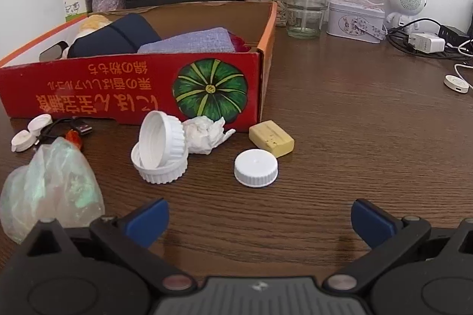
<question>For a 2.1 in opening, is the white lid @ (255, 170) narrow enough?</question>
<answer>Yes.</answer>
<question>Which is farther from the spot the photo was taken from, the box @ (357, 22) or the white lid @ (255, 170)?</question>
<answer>box</answer>
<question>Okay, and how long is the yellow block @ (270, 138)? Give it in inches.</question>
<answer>1.4</answer>
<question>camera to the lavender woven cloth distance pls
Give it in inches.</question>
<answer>10.6</answer>
